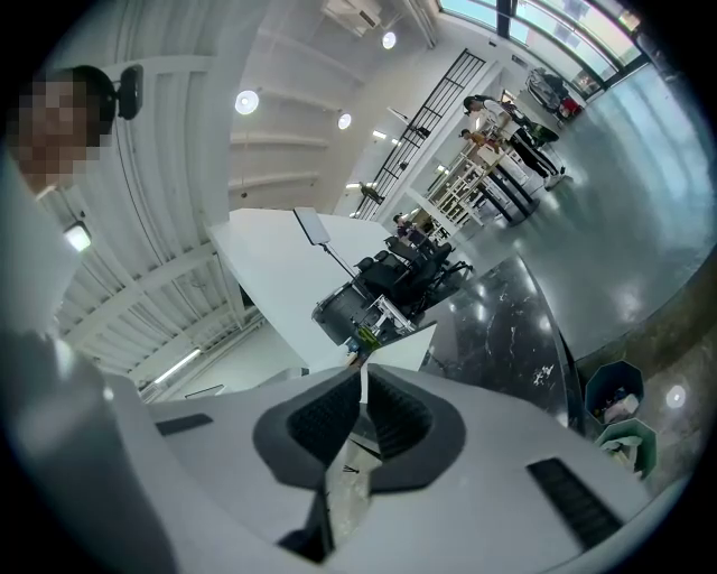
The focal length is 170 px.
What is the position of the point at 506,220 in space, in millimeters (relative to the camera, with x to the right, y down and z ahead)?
(2326, -986, 2088)

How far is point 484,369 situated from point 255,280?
72.93 inches

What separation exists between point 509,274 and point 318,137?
6840 millimetres

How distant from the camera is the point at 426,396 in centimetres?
6.1

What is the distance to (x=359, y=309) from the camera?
1.892 m

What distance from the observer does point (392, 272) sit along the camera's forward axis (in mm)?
2319

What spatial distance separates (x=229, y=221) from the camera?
163.5 centimetres

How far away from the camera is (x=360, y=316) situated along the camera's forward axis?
6.095 ft

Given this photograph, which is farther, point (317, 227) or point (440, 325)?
point (317, 227)

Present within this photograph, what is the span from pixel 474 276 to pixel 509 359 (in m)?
2.093

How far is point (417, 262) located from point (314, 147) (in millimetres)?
5769

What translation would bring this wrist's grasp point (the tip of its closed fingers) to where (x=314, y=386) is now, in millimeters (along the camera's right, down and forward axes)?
(-15, -4, -35)

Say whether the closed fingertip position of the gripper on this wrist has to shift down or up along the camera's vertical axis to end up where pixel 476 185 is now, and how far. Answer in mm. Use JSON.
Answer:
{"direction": "up", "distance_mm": 1478}

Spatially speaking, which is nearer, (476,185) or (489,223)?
(476,185)

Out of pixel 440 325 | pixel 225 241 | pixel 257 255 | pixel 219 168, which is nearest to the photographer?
pixel 440 325

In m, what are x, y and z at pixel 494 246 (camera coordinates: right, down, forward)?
(1.864, -0.505, 1.954)

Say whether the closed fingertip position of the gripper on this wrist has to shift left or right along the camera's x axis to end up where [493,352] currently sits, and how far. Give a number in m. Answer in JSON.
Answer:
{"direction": "right", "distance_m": 0.238}

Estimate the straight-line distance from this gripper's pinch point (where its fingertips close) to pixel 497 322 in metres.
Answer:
0.332

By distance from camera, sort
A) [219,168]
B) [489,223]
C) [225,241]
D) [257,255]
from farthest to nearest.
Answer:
[489,223]
[257,255]
[225,241]
[219,168]

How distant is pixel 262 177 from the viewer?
4.662 metres

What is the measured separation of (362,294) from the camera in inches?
78.12

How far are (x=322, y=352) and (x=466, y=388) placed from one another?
1.660 meters

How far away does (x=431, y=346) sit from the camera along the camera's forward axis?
1.389 ft

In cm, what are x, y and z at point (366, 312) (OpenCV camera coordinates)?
(8.0, 33.6, 189.5)

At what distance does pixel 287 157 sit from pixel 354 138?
7.692ft

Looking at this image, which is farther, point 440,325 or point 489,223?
point 489,223

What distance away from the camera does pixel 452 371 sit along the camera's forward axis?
28.5 centimetres
